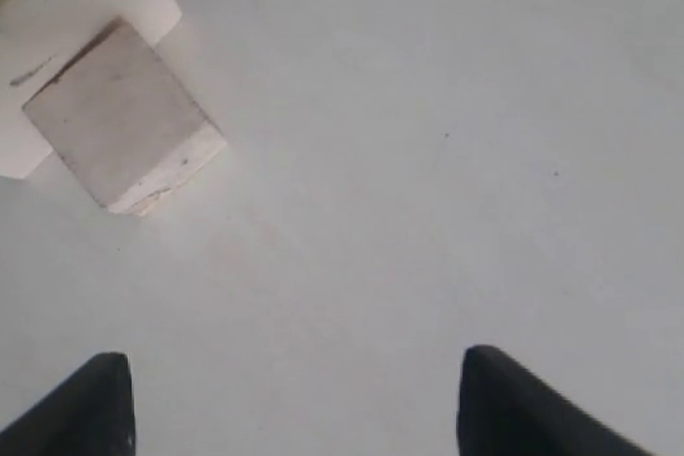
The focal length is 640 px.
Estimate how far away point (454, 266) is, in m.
0.22
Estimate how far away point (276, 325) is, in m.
0.22
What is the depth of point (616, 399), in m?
0.21
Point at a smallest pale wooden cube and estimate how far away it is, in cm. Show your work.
Location: (115, 114)
Endpoints: (71, 60), (174, 188)
Apparent size = sqrt((174 - 71)**2 + (188 - 60)**2) = 164 px
Physical size ~ 5.1 cm
Depth = focal length * physical size / apparent size = 640 * 5.1 / 164 = 19.9 cm
